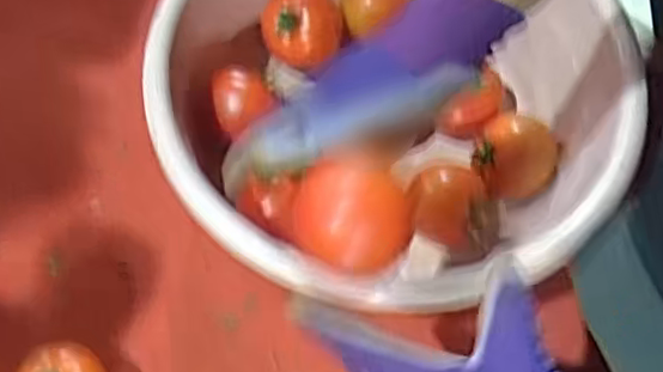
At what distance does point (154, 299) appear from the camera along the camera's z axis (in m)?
0.63

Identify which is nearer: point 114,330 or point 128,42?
point 114,330

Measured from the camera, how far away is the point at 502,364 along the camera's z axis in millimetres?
353

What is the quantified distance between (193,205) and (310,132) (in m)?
0.16

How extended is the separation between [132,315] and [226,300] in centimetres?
8.3

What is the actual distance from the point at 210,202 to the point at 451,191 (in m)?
0.22

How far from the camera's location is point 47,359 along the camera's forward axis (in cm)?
54.8

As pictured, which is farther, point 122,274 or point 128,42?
point 128,42

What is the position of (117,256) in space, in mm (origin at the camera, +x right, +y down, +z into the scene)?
(-188, 62, 639)

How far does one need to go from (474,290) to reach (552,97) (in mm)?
335

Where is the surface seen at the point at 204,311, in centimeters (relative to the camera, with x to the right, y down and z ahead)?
(-10.8, 10.6, 61.9)

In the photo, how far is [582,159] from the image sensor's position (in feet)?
2.07

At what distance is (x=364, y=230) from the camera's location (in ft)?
1.31

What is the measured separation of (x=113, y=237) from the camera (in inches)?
25.37

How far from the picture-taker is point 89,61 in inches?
27.27

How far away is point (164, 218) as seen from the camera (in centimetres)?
64.9

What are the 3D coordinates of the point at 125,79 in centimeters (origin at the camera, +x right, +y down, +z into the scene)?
(-19.1, -9.8, 68.4)

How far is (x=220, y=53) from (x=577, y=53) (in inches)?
13.70

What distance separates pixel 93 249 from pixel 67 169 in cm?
7.9

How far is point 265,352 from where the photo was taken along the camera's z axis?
0.60 metres
